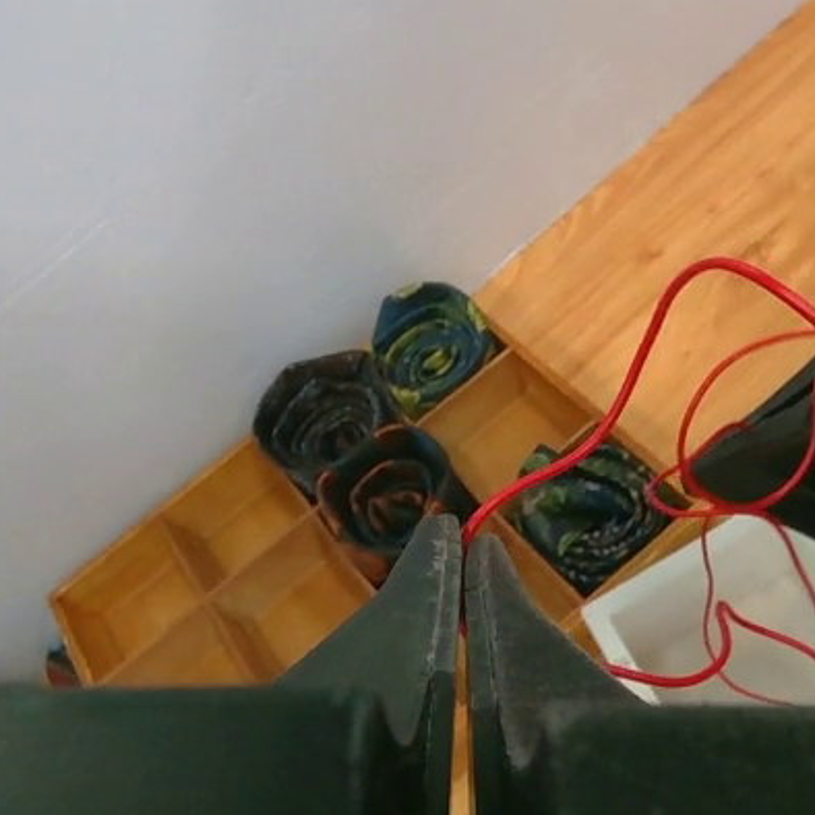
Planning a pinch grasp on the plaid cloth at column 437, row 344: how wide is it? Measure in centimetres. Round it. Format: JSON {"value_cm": 8}
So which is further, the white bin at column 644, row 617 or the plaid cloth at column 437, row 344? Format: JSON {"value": "plaid cloth"}
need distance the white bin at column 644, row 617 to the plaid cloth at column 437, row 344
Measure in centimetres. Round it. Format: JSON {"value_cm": 25}
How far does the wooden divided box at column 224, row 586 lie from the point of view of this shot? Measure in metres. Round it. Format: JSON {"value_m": 0.55}
